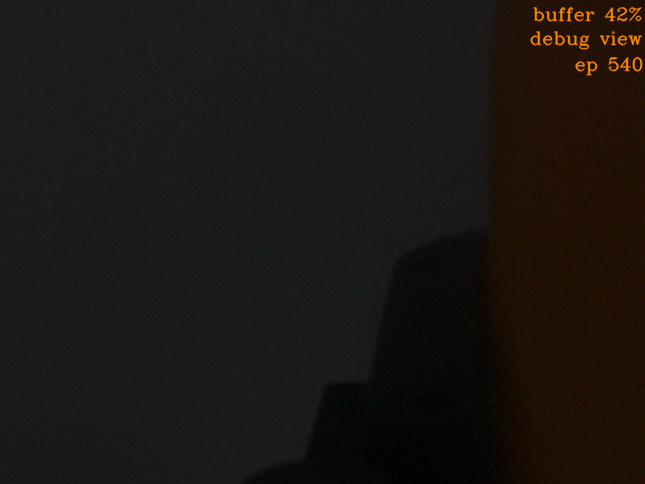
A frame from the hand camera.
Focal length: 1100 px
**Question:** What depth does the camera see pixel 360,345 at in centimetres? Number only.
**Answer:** 19.2

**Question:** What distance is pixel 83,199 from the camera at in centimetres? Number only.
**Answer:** 22.1

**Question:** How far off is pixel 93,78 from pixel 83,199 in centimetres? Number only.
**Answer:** 3.1

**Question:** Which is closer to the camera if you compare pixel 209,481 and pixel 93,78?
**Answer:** pixel 209,481

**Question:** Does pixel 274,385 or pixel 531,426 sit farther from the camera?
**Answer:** pixel 274,385

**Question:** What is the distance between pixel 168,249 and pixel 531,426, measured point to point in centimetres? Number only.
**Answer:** 13.9

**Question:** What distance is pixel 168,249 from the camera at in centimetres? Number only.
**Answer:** 21.1

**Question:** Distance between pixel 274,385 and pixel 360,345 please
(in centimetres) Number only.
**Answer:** 1.6

